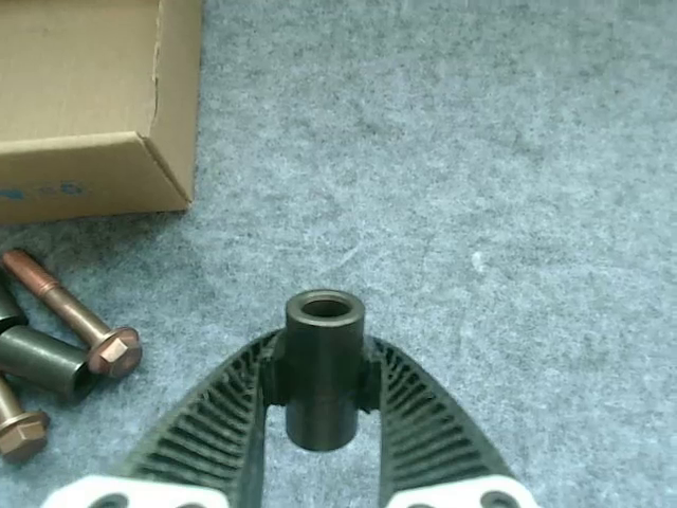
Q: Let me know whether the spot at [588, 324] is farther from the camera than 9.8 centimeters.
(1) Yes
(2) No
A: 1
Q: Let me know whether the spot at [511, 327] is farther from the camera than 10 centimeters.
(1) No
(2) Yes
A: 2
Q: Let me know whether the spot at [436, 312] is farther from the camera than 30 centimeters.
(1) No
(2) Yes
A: 1
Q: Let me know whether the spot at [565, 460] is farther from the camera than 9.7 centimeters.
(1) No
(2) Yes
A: 2
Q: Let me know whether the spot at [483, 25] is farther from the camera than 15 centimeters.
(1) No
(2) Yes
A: 2
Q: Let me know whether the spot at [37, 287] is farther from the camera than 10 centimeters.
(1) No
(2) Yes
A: 2
